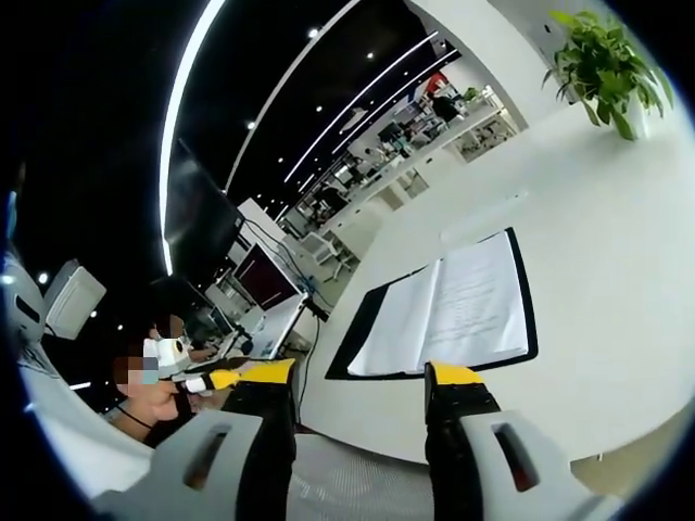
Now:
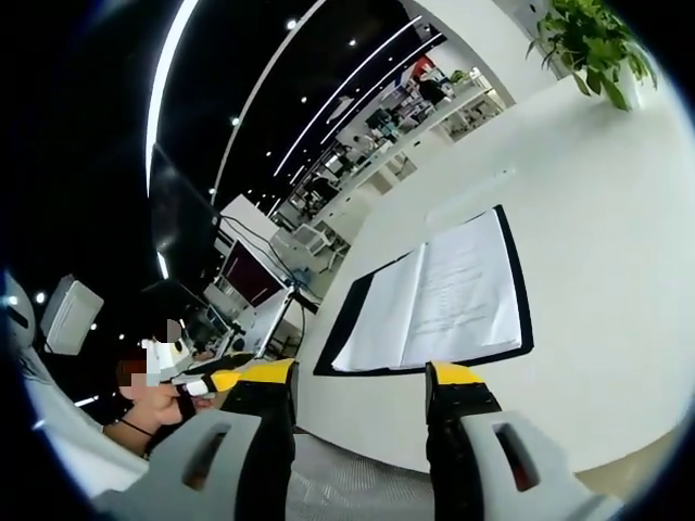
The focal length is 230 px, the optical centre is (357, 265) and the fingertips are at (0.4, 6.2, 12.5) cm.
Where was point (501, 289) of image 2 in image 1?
[511, 302]
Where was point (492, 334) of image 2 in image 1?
[503, 342]
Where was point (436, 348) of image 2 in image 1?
[451, 355]
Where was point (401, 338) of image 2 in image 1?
[417, 345]
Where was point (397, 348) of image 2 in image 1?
[414, 355]
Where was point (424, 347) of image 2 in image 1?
[439, 354]
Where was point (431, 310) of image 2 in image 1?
[447, 321]
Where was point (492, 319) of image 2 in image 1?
[503, 329]
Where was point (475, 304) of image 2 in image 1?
[488, 316]
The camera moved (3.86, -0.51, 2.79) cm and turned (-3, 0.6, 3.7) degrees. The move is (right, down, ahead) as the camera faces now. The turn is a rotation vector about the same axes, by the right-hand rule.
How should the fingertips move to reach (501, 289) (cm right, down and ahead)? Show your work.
Match in image 1: (511, 302)
Lens distortion: too large to triangulate
Depth by eye: about 26.8 cm
Right of the camera: about 19.6 cm
Down from the camera: about 3.3 cm
Offset = (right, down, depth) - fingertips = (19.6, 3.3, 26.8) - (0.4, 6.2, 12.5) = (19.2, -2.9, 14.3) cm
Between the fingers? no
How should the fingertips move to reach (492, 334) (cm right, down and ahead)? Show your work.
Match in image 1: (503, 342)
Lens distortion: too large to triangulate
Depth by eye: about 23.5 cm
Right of the camera: about 16.5 cm
Down from the camera: about 8.4 cm
Offset = (right, down, depth) - fingertips = (16.5, 8.4, 23.5) - (0.4, 6.2, 12.5) = (16.1, 2.2, 11.0) cm
Between the fingers? no
